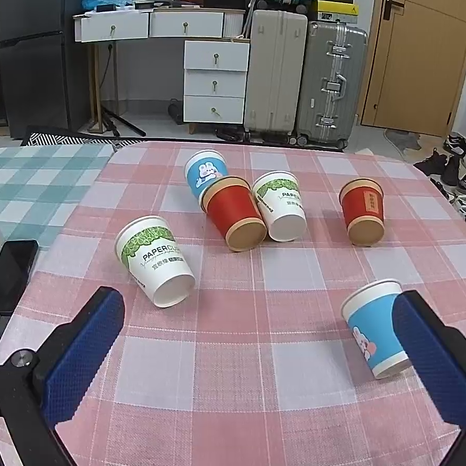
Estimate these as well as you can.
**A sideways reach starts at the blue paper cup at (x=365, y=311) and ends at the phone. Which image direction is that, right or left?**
left

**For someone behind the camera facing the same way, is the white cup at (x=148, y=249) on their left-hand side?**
yes

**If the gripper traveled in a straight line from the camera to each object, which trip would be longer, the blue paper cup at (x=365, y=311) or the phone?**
the phone

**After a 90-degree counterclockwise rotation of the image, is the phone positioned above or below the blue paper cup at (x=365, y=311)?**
below

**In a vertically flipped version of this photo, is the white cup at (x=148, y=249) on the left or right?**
left

